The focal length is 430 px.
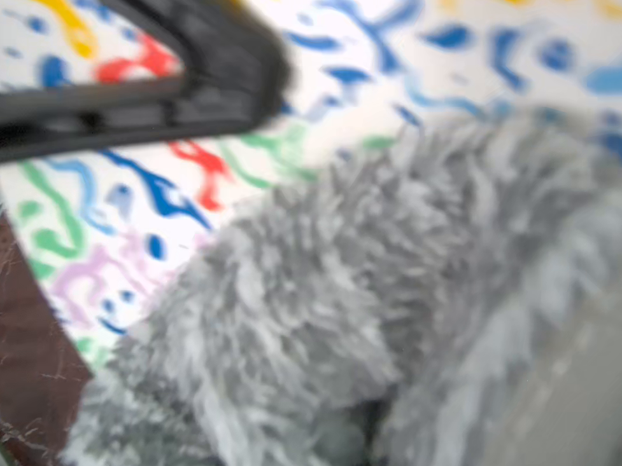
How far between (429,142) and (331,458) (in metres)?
0.050

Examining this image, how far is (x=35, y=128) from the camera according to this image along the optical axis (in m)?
0.070

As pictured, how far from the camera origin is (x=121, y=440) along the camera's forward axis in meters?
0.078

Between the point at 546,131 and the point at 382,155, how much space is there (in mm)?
24

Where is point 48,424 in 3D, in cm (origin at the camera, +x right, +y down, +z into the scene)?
(-20.7, 13.8, 35.9)

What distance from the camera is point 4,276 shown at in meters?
0.424

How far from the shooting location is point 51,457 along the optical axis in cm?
35.0

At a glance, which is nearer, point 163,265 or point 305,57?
point 305,57

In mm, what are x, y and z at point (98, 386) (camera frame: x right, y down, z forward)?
(-39, 26, 84)

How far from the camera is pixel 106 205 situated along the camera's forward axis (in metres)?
0.088

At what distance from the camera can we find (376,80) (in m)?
0.063

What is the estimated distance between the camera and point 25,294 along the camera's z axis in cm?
40.7

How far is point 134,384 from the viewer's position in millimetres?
80

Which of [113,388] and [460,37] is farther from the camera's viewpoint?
[113,388]

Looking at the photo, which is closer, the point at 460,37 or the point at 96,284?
the point at 460,37

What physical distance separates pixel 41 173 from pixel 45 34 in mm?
28

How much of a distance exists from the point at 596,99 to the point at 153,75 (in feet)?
0.222

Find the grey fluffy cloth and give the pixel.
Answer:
[372,297]
